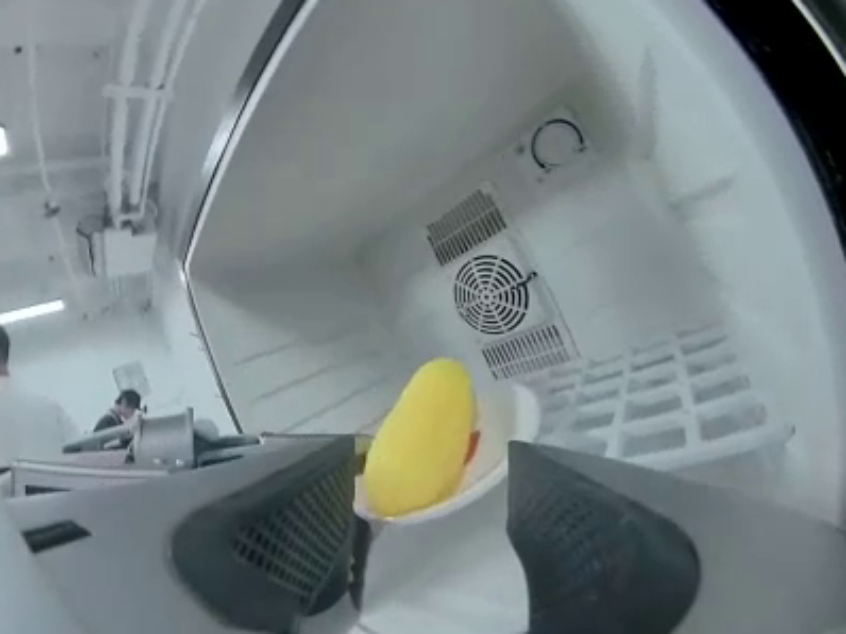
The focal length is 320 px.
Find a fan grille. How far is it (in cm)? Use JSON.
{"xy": [489, 286], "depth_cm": 30.5}
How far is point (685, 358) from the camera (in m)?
0.163
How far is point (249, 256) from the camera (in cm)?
29.8
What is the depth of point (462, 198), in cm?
31.7
